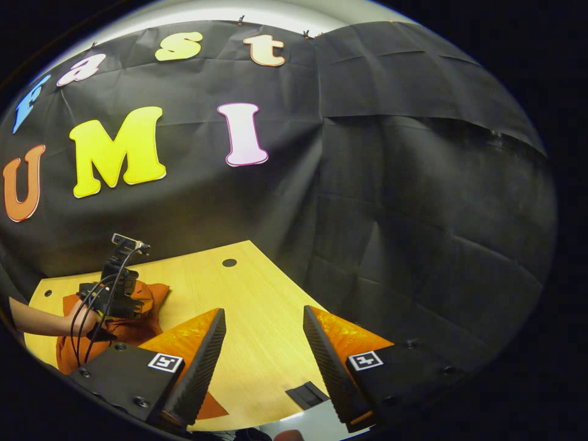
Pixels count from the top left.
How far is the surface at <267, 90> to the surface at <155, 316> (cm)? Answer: about 100.1 cm
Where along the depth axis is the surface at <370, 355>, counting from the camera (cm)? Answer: about 6.7 cm
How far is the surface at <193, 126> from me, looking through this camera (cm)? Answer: about 54.4 cm
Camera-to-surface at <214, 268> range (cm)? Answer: about 62.2 cm
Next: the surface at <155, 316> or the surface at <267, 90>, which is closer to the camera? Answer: the surface at <155, 316>
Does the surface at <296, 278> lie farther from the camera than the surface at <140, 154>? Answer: yes
